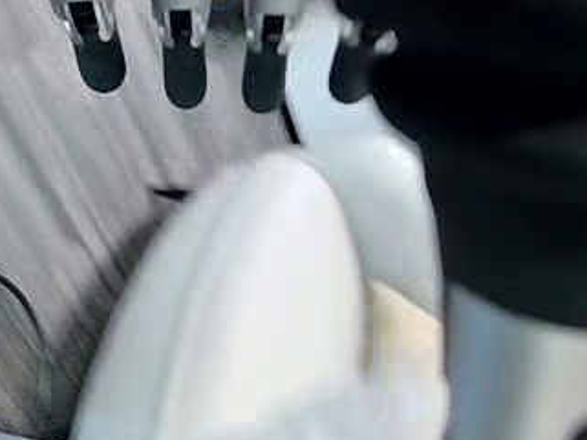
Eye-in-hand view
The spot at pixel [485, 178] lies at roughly 6 centimeters from the camera.
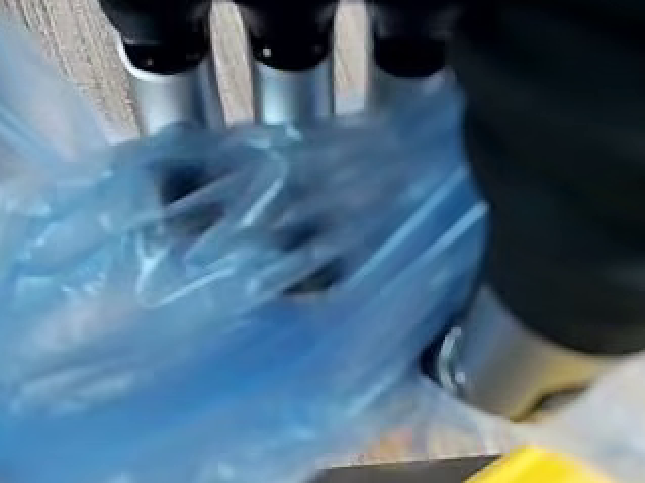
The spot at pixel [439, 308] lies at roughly 12 centimeters from the camera.
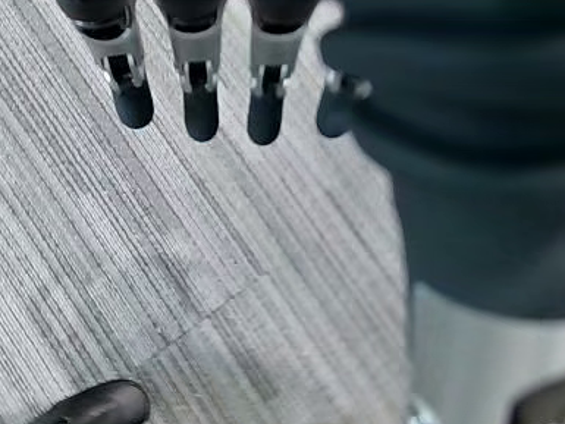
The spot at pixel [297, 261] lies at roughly 56 centimeters from the camera.
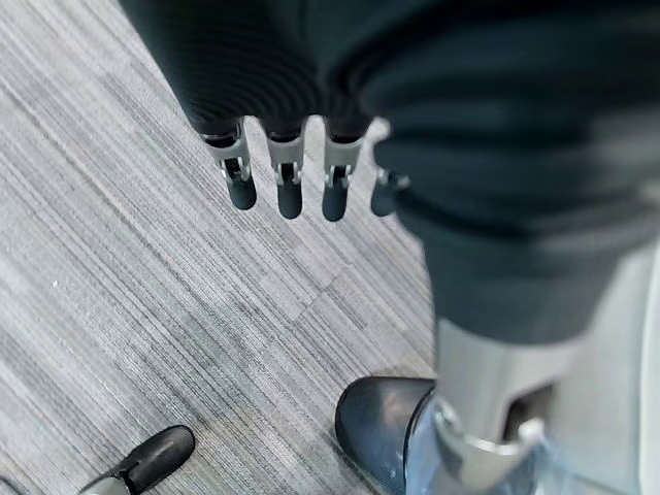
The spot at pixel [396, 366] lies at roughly 67 centimeters from the camera.
